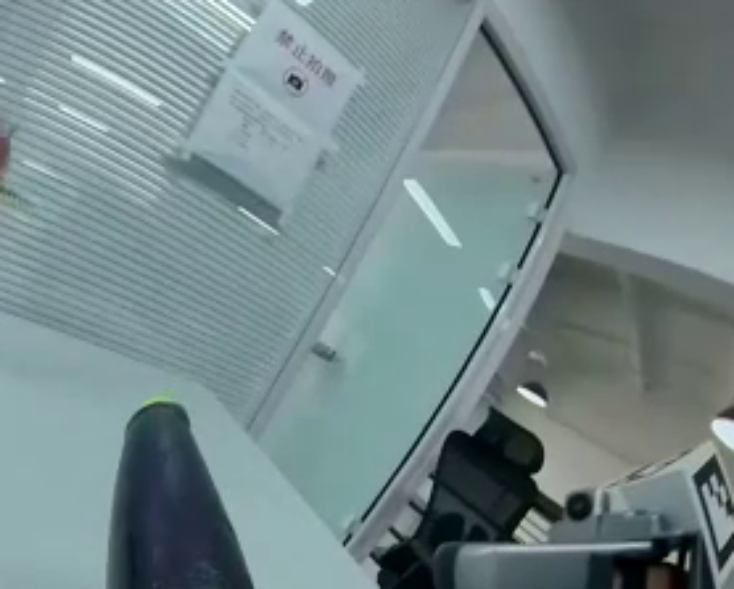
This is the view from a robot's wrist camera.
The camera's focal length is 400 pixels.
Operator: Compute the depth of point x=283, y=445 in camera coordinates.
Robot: 84.9 in.
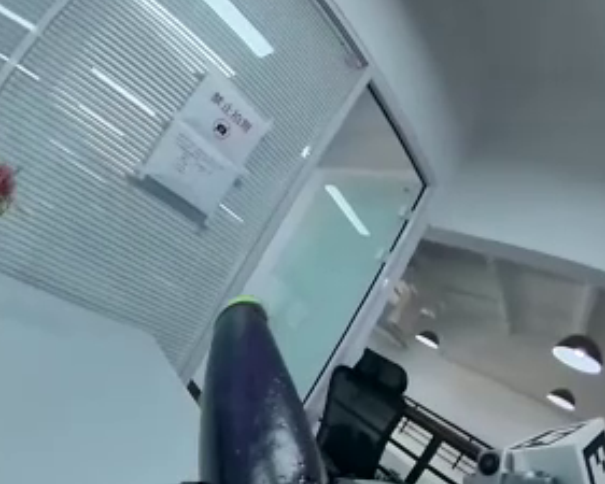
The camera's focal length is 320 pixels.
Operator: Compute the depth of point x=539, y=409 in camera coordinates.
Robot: 167.1 in.
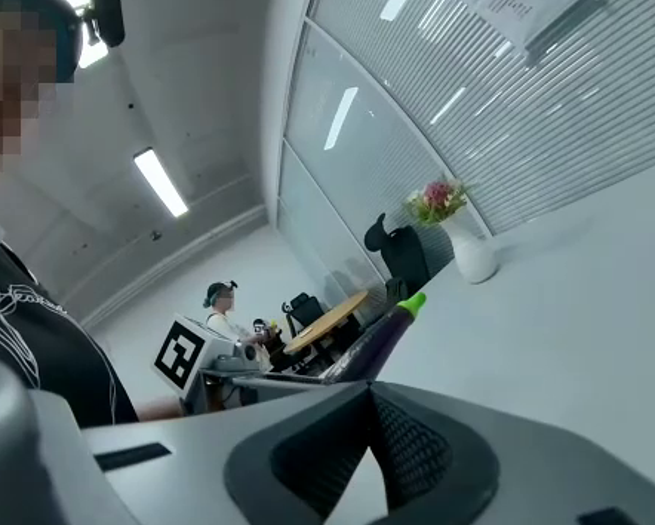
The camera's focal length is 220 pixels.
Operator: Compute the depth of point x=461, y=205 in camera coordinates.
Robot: 20.3 in.
